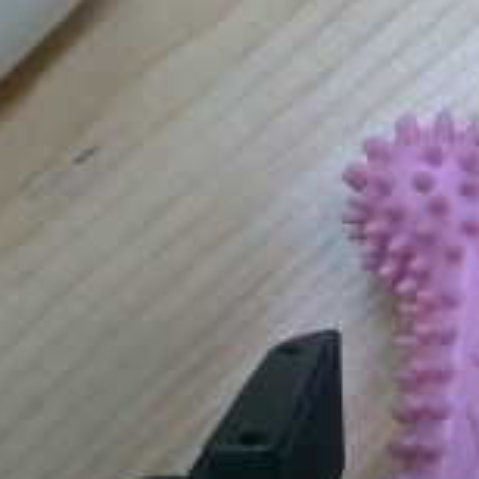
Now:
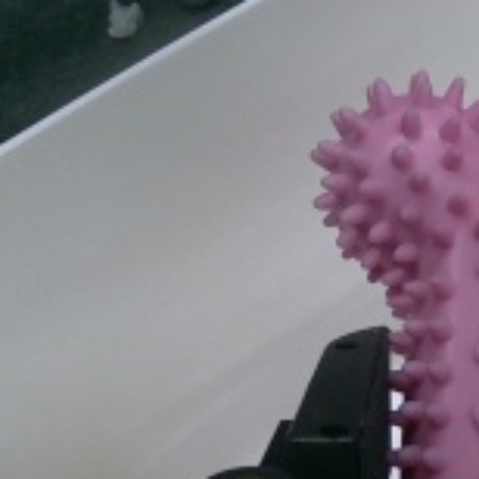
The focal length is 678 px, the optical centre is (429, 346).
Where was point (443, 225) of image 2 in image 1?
moved
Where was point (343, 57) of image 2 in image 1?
out of view
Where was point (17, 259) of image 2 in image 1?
out of view
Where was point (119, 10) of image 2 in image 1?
out of view
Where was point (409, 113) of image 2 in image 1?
moved
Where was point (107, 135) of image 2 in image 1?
out of view
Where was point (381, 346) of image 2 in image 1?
on the gripper
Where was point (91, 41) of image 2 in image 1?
out of view
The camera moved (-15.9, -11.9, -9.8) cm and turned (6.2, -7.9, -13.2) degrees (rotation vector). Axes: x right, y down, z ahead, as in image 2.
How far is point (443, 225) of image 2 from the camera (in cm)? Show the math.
Match in image 1: it moved, so can't triangulate
Estimated depth ≈ 9.1 cm
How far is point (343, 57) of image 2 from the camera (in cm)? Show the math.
Match in image 1: out of view, so can't triangulate
Estimated depth ≈ 19.4 cm
